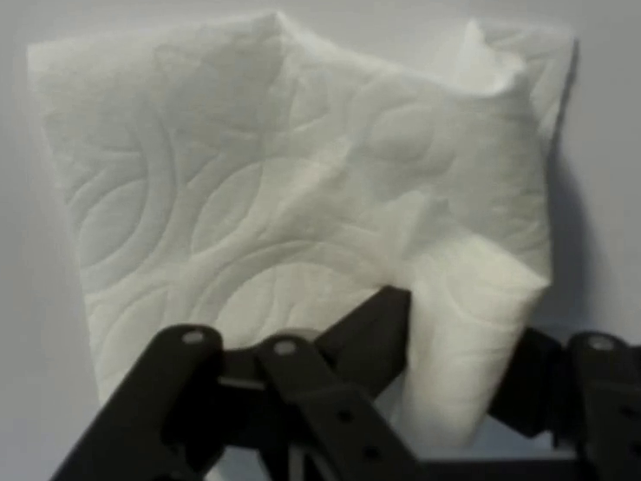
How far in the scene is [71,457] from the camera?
93 millimetres

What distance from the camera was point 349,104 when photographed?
133 mm

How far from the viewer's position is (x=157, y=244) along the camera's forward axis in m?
0.143

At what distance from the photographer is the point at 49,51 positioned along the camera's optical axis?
12.7 centimetres

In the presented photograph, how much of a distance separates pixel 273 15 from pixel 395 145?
0.037 meters

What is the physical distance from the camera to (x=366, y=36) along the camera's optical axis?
13.4cm

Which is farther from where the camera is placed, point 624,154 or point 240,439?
point 624,154

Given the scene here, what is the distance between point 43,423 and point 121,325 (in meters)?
0.043

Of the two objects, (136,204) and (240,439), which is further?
(136,204)

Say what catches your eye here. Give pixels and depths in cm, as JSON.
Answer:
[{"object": "white napkin", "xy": [274, 161], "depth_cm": 13.8}]

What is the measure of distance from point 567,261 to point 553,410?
39 mm

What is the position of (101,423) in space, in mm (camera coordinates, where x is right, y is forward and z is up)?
(-35, 100, -29)

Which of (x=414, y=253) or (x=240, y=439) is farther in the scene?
(x=414, y=253)

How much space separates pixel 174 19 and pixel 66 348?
0.086 metres

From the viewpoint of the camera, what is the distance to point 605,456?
0.089 metres

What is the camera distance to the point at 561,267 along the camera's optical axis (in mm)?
160

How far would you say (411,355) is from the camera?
150mm

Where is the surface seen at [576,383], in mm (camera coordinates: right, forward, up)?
(46, 117, -26)
